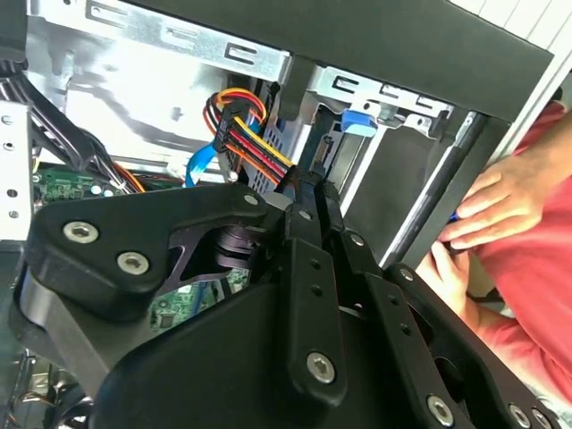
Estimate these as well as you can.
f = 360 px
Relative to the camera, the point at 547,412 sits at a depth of 8.1 cm.
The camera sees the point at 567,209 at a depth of 61.2 cm.
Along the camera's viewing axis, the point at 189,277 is 10.2 cm out.
